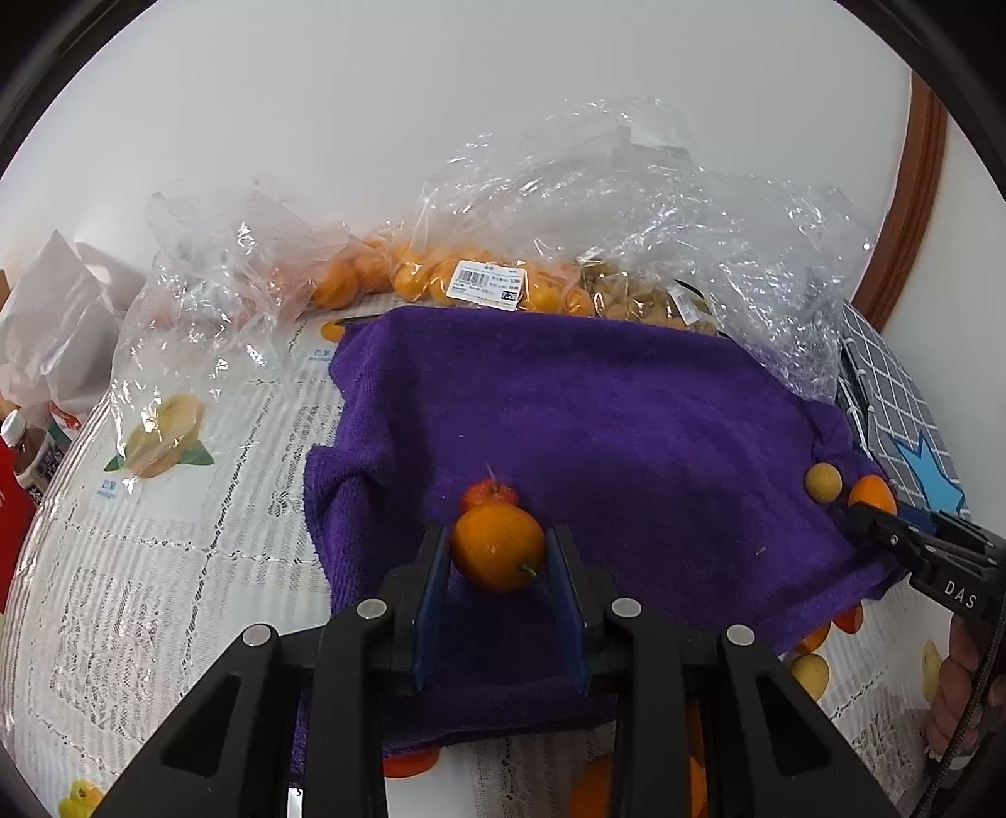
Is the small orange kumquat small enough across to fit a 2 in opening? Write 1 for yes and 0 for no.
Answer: 1
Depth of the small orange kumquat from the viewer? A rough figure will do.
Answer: 4 in
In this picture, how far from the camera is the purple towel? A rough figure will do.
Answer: 9 in
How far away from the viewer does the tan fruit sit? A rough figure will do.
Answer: 7 in
